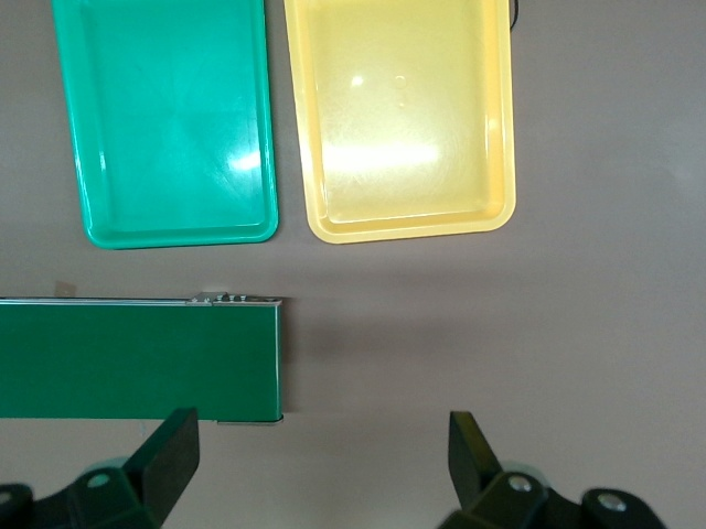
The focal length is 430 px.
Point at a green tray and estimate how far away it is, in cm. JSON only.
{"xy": [166, 76], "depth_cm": 54.3}
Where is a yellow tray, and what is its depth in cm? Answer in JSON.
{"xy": [403, 88], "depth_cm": 54.3}
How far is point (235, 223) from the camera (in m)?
0.570
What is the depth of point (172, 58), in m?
0.540
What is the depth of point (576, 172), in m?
0.557
